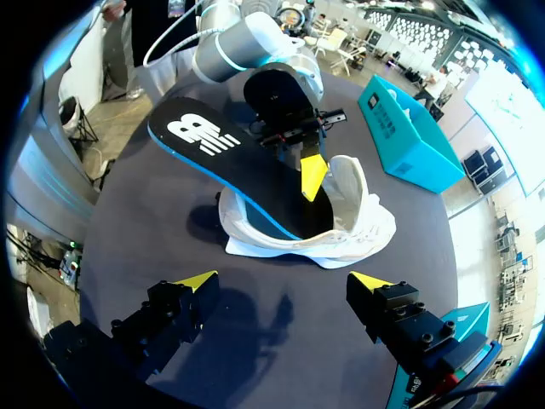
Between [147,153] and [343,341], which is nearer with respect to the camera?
[343,341]

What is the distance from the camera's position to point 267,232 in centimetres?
18.8

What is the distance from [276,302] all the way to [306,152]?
0.205 meters

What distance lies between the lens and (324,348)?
216mm

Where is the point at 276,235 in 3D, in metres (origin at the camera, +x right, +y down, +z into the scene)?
(-0.008, 0.028, 0.189)

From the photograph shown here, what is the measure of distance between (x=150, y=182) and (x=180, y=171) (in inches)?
2.46

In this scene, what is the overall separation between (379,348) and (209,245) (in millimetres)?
358

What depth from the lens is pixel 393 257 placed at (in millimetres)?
314

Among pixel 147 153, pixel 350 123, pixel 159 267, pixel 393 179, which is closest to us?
pixel 159 267

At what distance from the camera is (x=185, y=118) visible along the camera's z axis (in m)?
0.094

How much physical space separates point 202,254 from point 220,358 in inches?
6.31

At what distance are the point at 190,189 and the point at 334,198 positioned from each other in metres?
0.228

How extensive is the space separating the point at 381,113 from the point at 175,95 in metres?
0.600

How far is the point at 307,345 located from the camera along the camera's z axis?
21.4cm

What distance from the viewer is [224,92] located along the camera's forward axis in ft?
1.324

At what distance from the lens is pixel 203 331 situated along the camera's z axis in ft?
0.625

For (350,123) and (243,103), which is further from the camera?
(350,123)

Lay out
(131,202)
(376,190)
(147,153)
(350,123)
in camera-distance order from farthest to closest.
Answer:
(350,123)
(376,190)
(147,153)
(131,202)

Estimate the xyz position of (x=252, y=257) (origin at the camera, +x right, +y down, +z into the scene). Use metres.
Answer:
(-0.047, 0.070, 0.253)

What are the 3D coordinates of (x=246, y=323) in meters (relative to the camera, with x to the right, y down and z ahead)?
(-0.053, 0.159, 0.211)

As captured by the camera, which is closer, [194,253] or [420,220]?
[194,253]

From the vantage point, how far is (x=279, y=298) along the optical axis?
0.780ft

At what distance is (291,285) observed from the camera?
25.0 cm
